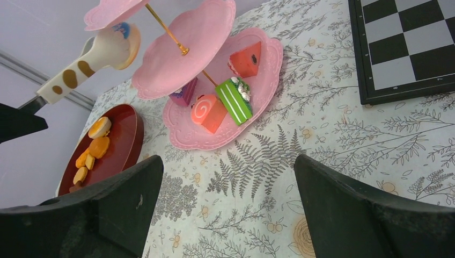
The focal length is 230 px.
- Looking at the image, does the pink three-tier cake stand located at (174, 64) sit to the right of the end effector?
- No
- Forward gap along the gripper's axis between gripper tips and the pink three-tier cake stand? No need to be exact.
- 23 cm
